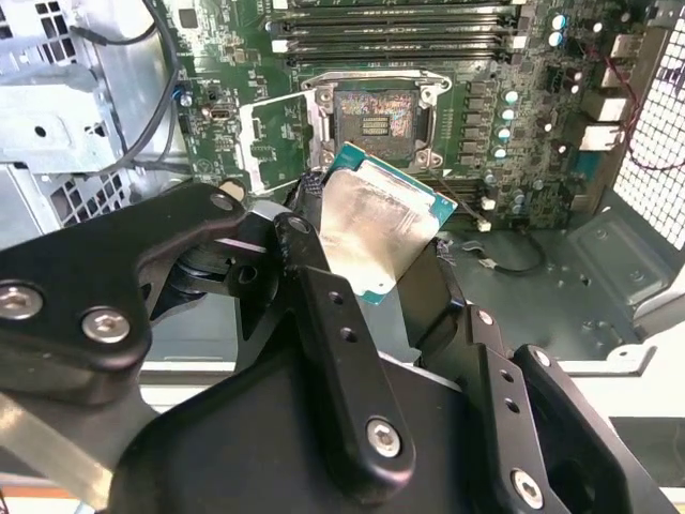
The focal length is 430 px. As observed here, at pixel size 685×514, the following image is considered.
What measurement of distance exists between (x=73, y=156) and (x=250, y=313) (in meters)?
0.20

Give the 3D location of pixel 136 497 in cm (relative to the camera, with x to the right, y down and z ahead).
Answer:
(-2.4, 2.9, 5.0)

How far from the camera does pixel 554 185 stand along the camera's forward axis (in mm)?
331

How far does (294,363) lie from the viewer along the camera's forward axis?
75 mm

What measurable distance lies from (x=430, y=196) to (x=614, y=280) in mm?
181

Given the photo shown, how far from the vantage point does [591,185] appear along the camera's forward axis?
1.024 ft

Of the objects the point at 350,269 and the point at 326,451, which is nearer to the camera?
the point at 326,451

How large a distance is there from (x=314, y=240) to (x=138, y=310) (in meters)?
0.05

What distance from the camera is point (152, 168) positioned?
0.35 metres

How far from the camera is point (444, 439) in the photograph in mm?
76

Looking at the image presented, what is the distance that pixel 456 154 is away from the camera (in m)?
0.32

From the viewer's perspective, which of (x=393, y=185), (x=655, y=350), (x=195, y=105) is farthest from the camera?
(x=195, y=105)

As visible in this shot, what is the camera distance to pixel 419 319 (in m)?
0.13

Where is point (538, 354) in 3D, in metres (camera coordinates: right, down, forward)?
(0.052, 0.026, 0.111)

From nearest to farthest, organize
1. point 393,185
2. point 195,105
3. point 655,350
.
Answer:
point 393,185, point 655,350, point 195,105

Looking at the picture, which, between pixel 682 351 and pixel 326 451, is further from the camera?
pixel 682 351

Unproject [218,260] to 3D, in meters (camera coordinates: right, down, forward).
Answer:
(-0.029, 0.001, 0.103)

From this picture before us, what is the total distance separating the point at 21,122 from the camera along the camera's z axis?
0.23 metres

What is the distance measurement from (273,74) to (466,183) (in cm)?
16.4

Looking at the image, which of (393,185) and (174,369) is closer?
(393,185)

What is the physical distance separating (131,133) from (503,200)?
0.981ft

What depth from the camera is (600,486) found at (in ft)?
0.27

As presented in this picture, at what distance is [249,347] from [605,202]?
296 millimetres
